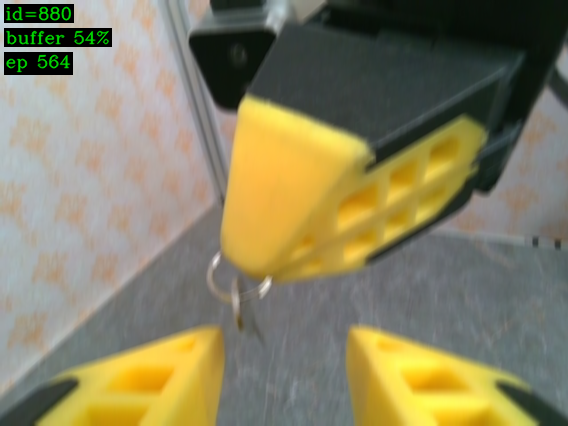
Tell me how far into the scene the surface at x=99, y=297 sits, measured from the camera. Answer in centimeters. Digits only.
61.3
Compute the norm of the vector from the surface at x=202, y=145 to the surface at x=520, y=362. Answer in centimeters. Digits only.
70.2
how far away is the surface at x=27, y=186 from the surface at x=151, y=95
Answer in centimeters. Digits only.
28.6
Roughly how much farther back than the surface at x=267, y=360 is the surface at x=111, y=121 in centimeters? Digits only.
16.3
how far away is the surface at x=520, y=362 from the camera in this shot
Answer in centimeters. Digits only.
38.9
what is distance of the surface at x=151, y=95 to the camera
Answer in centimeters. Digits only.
67.9
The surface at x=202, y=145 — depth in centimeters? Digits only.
81.6
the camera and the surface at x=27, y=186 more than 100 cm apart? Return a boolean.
False
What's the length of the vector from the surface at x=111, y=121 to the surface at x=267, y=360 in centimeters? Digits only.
47.8
